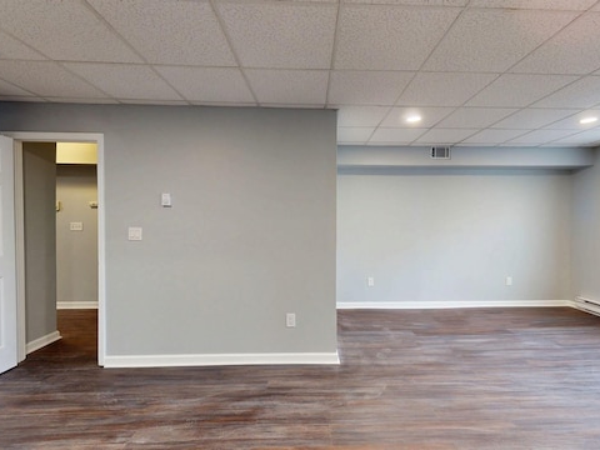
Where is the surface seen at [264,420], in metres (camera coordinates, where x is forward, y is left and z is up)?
(2.38, 0.23, -1.34)

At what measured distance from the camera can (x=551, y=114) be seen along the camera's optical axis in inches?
126

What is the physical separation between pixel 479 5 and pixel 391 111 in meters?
1.64

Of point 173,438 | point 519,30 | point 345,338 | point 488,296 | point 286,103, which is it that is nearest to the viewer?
point 519,30

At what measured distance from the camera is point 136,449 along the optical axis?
6.98 ft

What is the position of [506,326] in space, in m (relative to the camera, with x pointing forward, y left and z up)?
(4.25, -2.68, -1.32)

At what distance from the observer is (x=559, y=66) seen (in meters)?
2.19

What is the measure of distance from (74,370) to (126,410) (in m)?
1.04

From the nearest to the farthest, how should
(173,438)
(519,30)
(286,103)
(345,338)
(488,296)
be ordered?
1. (519,30)
2. (173,438)
3. (286,103)
4. (345,338)
5. (488,296)

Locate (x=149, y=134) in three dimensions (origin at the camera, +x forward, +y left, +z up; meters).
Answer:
(3.29, 1.38, 0.84)

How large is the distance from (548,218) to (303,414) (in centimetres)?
501

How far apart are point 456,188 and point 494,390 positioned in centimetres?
335

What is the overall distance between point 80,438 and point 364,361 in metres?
2.25

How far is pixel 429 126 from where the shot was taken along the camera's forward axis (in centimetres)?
376

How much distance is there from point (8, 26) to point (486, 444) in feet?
12.0

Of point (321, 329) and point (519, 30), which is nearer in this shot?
point (519, 30)

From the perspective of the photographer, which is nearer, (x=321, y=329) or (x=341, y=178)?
(x=321, y=329)

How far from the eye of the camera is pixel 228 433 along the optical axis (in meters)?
2.26

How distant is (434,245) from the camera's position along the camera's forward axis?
5284mm

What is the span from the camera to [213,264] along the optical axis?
10.9 ft

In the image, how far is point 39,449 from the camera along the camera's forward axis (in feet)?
7.12

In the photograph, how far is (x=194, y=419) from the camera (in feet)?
7.96

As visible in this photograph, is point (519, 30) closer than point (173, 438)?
Yes
